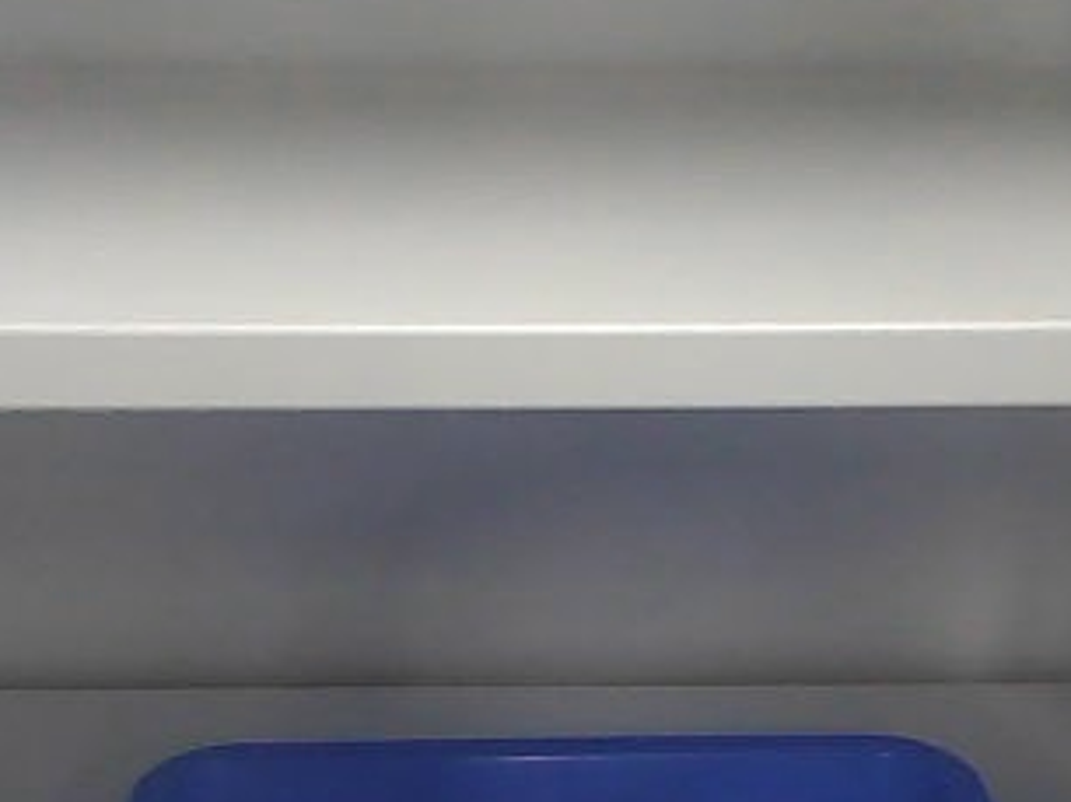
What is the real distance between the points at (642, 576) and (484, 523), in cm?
7.8
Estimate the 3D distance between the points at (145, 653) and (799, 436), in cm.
32.0
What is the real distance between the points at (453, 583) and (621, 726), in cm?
10.5
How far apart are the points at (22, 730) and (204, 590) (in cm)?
10.3
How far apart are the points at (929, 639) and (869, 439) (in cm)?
10.4
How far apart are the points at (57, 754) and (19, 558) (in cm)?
9.9
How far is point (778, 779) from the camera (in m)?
0.692
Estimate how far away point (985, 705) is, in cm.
79.0
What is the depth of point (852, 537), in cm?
79.2
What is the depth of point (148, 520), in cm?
77.9
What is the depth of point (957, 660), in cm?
81.7
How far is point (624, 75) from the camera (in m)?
0.706
